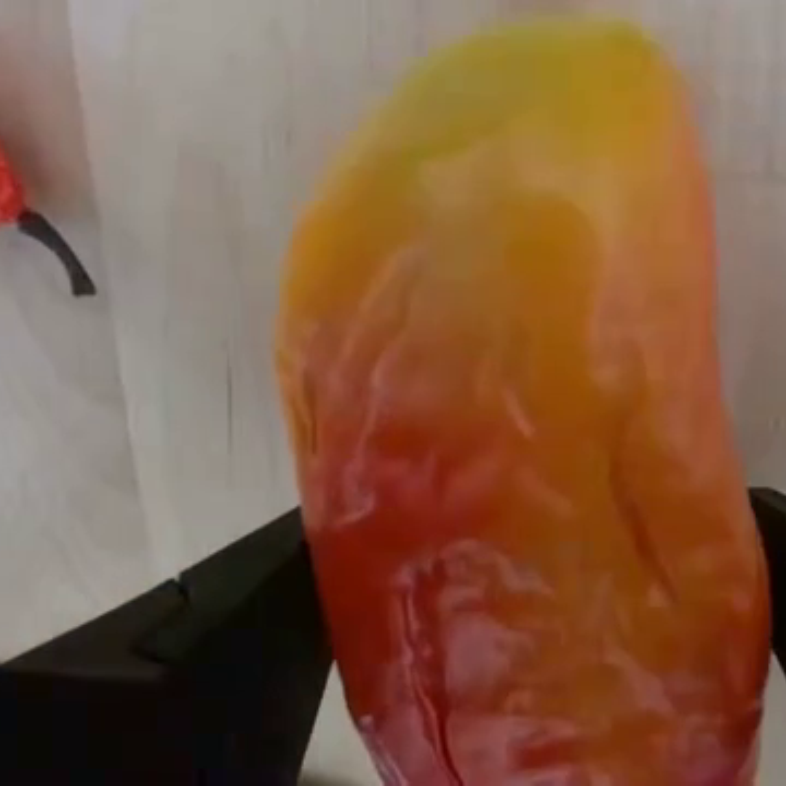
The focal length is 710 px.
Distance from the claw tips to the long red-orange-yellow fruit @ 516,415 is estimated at 0.04 m.
